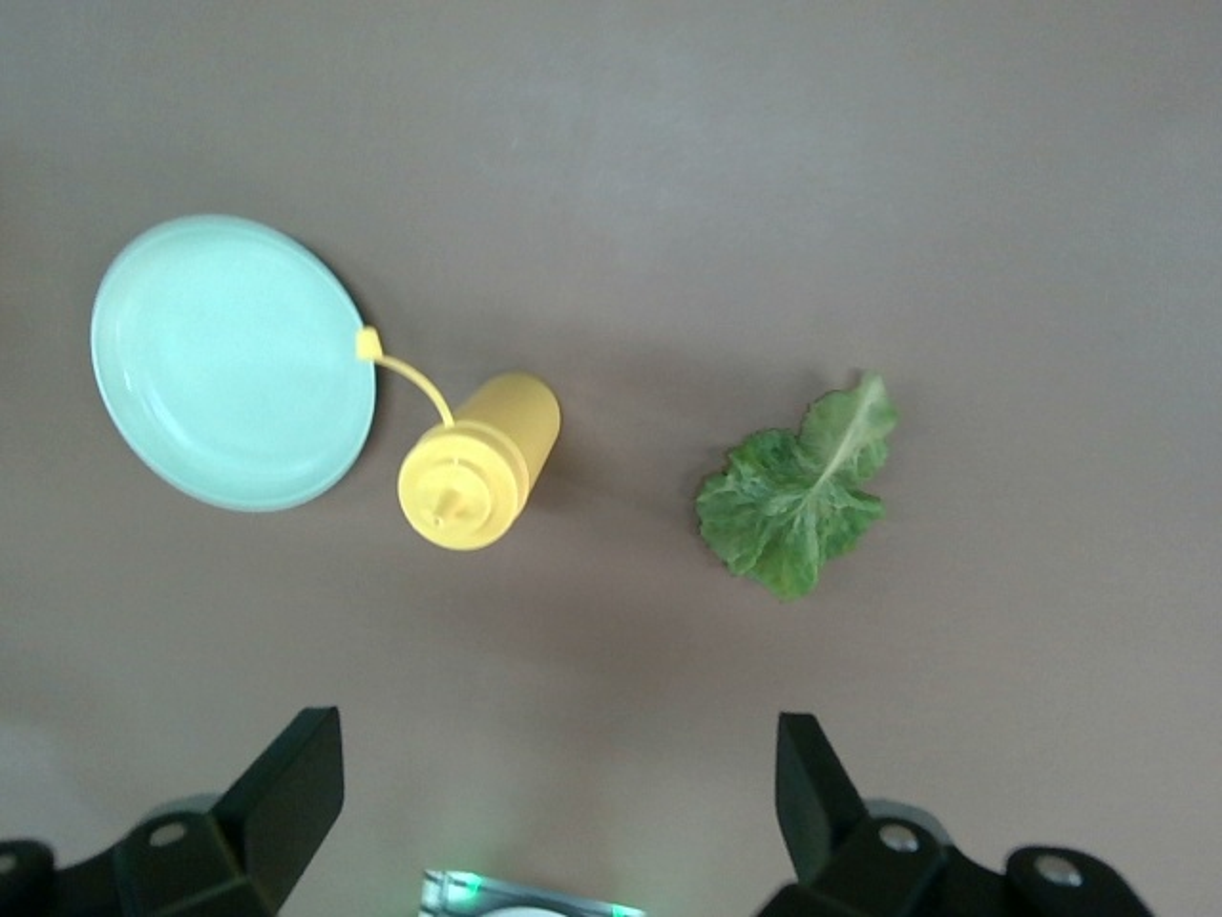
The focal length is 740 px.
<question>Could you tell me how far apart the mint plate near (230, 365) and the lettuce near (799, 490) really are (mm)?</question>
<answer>410mm.</answer>
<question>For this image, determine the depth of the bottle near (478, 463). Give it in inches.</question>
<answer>14.3in.</answer>
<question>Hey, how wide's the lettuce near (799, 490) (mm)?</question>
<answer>105mm.</answer>
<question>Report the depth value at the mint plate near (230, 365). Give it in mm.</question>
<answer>521mm.</answer>
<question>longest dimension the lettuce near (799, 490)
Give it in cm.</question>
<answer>16.0cm.</answer>
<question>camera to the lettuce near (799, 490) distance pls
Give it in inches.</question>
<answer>20.1in.</answer>
